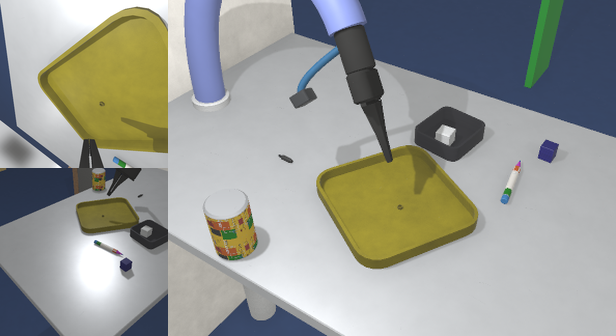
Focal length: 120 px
The tray at 125,86 is at a depth of 21.1 cm.
From the look of it, the nut at 101,104 is 25.9 cm from the camera.
In camera coordinates, point 37,126 has a depth of 50.8 cm.
